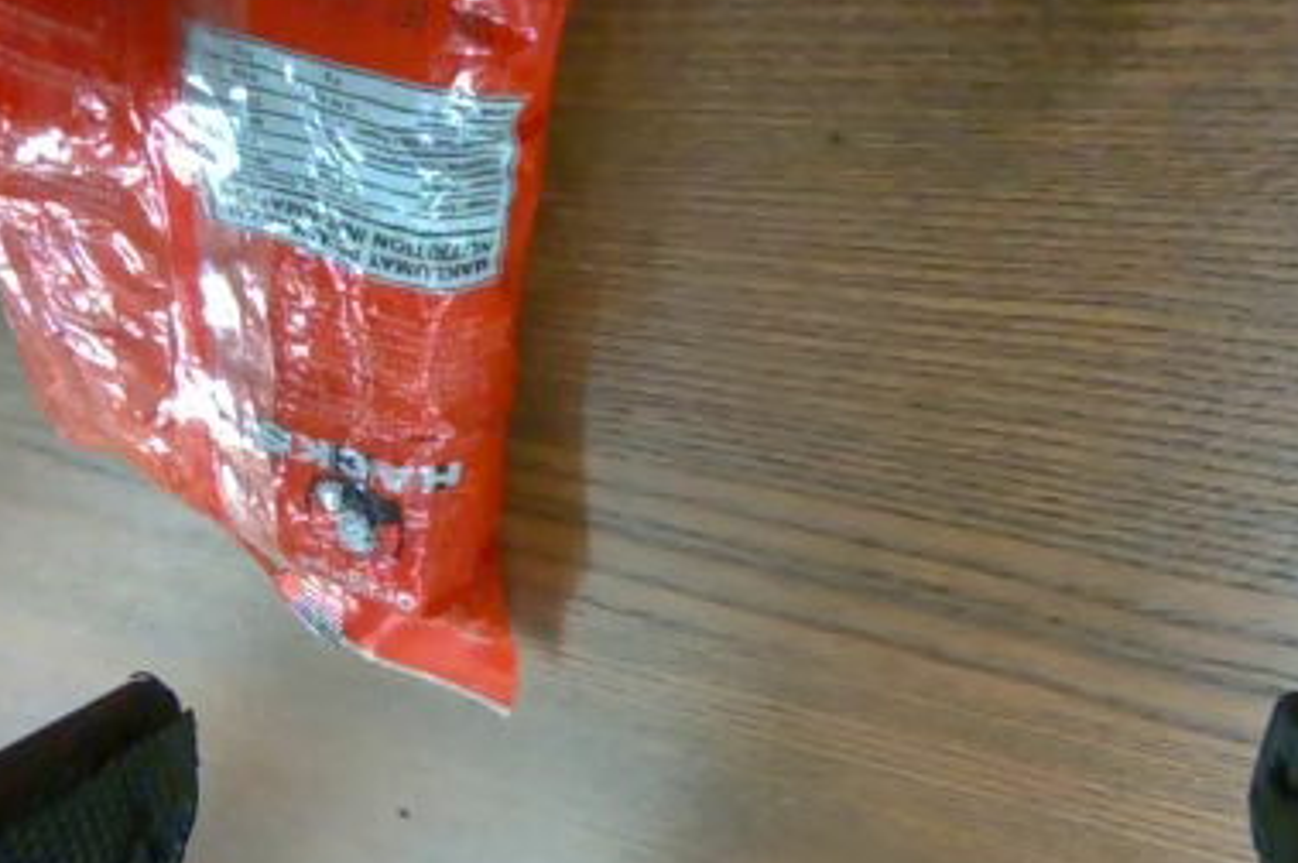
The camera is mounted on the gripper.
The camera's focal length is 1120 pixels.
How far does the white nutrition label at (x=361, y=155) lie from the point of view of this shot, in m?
That's 0.143 meters.
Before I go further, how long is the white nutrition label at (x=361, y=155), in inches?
My estimate is 1.6 inches.
